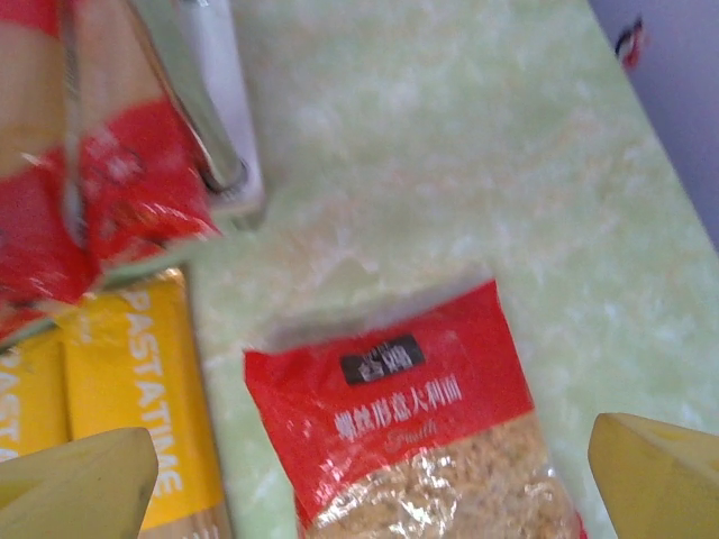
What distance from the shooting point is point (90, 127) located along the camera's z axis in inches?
9.31

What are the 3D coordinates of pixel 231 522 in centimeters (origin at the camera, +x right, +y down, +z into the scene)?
(-8.4, 16.1, 27.7)

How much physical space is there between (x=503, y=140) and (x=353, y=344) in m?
0.21

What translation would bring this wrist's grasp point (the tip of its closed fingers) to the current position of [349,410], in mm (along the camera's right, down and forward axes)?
(-9, 43, 154)

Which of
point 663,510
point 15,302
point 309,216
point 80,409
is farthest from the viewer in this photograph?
point 309,216

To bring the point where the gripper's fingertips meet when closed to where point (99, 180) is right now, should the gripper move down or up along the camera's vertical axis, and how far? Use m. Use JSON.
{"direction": "up", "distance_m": 0.083}

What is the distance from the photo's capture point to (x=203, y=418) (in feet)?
0.93

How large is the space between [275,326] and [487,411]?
0.15 metres

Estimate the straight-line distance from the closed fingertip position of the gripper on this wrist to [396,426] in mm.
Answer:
160

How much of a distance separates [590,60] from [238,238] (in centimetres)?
34.5

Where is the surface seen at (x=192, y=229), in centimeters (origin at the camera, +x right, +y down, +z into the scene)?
(-8.7, -2.1, 22.3)

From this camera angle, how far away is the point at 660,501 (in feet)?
0.24

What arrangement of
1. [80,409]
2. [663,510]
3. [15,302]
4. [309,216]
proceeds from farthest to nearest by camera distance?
1. [309,216]
2. [80,409]
3. [15,302]
4. [663,510]

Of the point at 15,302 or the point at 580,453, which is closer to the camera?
the point at 15,302

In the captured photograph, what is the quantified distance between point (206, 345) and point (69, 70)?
0.643 feet

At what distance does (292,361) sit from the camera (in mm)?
268

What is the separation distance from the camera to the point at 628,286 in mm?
328

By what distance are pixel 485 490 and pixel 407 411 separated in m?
0.06

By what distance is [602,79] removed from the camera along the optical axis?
0.38 m

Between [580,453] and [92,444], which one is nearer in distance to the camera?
[92,444]

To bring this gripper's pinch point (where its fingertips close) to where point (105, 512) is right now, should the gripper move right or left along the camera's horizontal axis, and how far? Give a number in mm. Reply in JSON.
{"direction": "left", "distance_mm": 48}

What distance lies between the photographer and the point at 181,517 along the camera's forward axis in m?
0.25

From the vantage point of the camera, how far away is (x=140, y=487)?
0.09m

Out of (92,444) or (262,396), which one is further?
(262,396)

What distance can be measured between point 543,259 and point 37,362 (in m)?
0.36

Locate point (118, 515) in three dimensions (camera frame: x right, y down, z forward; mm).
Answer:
(-46, 47, 82)

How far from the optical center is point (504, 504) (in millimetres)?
247
